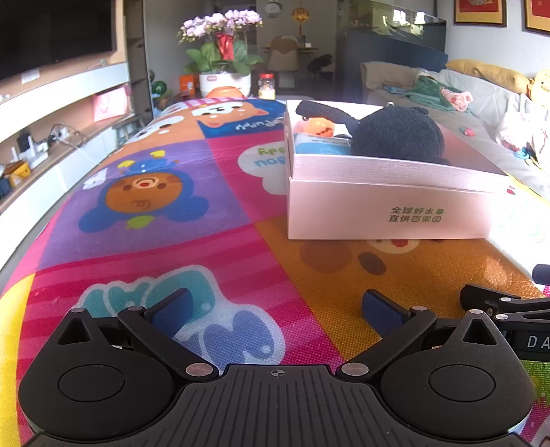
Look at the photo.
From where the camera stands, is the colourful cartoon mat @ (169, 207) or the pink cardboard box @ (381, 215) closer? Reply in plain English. Closer: the pink cardboard box
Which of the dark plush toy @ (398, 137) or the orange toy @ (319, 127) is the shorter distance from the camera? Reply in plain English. The dark plush toy, it seems.
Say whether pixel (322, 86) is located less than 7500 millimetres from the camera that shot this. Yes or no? yes
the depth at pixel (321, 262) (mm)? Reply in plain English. About 186 millimetres from the camera.
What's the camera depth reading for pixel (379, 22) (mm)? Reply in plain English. The camera is 1772 millimetres from pixel (379, 22).
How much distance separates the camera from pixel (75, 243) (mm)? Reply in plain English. I'd estimate 193 millimetres.
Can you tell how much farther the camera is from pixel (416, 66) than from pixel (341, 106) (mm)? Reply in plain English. Approximately 1394 millimetres.
